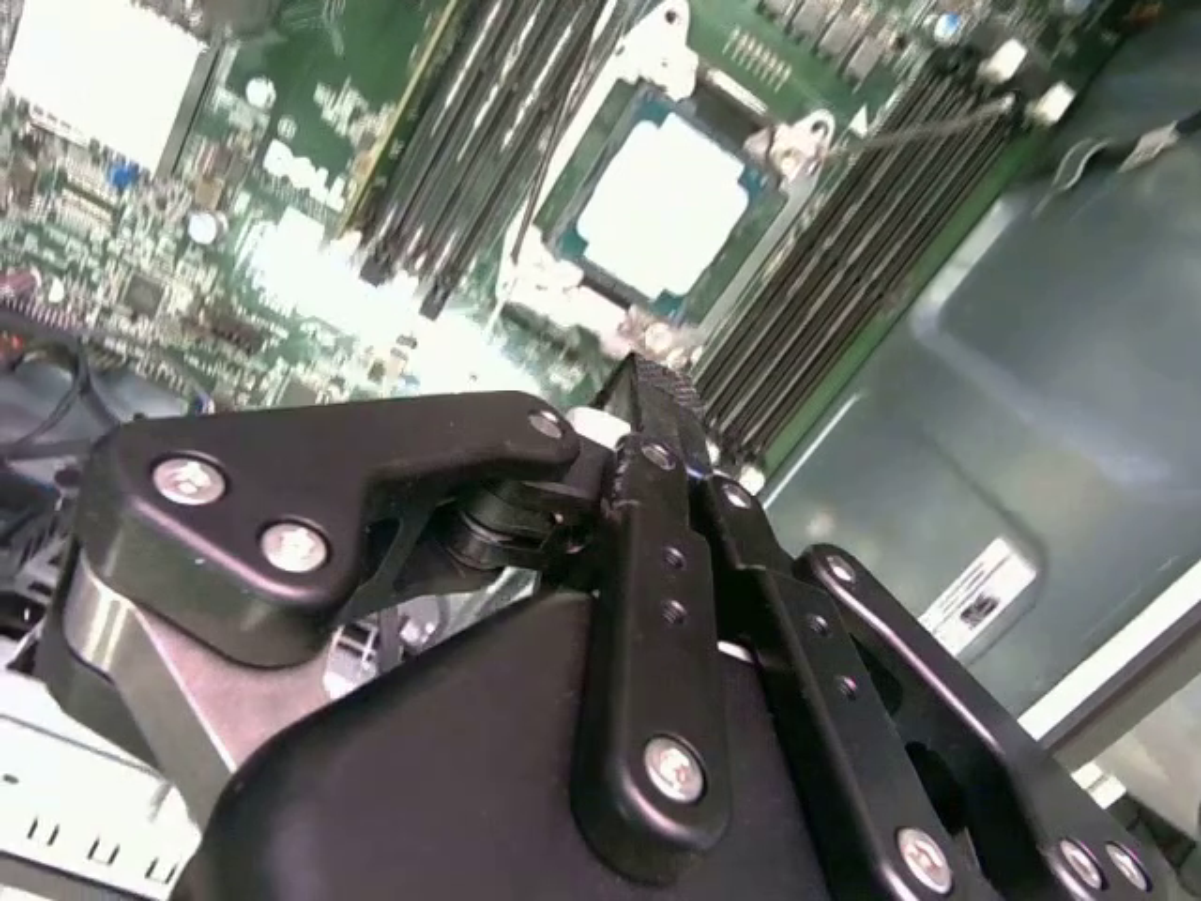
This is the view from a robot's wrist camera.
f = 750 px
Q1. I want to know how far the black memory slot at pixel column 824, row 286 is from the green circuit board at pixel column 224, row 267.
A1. 0.201 m

